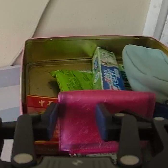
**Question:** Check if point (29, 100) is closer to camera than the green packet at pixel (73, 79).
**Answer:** Yep.

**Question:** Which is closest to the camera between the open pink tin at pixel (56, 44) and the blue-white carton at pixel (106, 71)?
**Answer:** blue-white carton

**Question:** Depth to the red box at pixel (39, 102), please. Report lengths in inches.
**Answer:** 9.7

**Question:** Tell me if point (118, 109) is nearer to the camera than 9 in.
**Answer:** Yep.

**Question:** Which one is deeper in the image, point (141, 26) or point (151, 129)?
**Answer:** point (141, 26)

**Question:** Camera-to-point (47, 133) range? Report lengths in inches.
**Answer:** 3.9

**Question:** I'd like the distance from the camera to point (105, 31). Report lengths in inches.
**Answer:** 18.4

